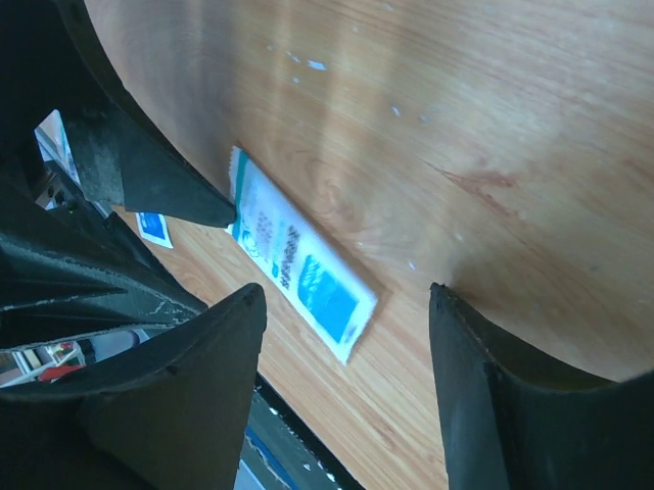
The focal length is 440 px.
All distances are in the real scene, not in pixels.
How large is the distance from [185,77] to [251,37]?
65mm

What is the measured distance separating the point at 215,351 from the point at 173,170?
0.136 m

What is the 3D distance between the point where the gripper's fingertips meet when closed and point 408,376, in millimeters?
57

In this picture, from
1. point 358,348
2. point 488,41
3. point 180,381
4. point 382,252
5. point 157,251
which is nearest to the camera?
point 180,381

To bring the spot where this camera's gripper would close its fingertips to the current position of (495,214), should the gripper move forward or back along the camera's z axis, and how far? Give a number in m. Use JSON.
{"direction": "back", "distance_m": 0.026}

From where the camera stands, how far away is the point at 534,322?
127 millimetres

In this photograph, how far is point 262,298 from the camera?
14.8 cm

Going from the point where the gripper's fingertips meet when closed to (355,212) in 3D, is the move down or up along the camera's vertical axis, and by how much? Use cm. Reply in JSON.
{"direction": "up", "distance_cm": 3.0}

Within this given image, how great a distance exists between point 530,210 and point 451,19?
0.055 metres

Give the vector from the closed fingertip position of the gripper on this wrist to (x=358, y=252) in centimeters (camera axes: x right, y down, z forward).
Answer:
(0.7, -1.4, 2.7)

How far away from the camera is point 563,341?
12.2 centimetres

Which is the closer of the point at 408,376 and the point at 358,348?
the point at 408,376

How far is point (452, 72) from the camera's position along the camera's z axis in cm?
11.8

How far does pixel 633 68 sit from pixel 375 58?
7.2 cm

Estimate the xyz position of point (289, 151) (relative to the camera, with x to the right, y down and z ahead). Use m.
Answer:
(-0.015, -0.039, 0.186)

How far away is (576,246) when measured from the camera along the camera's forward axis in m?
0.109

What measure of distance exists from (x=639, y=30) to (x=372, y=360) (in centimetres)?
15.4

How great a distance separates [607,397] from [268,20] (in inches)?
6.59

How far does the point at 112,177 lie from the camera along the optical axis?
0.719ft

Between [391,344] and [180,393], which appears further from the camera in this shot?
[391,344]

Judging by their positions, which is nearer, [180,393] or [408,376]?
[180,393]

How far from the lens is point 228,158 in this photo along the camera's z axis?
225 millimetres

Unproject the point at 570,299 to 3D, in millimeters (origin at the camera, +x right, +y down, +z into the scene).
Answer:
(67, 15, 116)

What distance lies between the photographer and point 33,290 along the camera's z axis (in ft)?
0.551

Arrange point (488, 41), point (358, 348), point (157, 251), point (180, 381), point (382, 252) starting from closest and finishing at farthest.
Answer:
point (180, 381)
point (488, 41)
point (382, 252)
point (358, 348)
point (157, 251)

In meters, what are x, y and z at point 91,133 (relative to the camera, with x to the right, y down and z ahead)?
(-0.105, -0.050, 0.203)

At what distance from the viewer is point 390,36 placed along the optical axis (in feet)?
0.420
